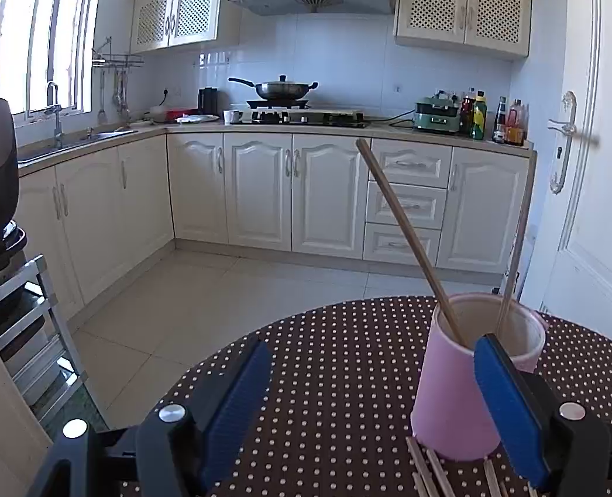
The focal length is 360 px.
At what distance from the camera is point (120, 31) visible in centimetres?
183.8

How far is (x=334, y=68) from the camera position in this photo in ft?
6.46

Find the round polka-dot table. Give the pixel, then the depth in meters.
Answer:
(335, 355), 0.336 meters

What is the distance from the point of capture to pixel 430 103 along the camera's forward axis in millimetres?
1590

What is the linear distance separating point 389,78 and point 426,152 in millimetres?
658

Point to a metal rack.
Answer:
[53,303]

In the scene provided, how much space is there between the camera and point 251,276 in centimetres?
184.6

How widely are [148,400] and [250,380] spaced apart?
119.8cm

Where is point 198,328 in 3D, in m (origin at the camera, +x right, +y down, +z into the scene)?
(-0.459, 0.327, 1.439)

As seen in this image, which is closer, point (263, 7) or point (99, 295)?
point (99, 295)

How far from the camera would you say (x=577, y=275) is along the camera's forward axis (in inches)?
22.86

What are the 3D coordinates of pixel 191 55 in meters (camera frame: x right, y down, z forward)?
(-0.844, -1.308, 2.155)

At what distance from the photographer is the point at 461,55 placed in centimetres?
172.7

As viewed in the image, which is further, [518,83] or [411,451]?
[518,83]

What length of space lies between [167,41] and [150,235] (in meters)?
1.22

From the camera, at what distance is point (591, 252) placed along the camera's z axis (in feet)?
1.78

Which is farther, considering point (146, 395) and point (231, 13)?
point (231, 13)

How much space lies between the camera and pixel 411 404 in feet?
0.89

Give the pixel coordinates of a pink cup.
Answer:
(452, 390)

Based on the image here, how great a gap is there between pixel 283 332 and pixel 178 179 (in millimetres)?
1818
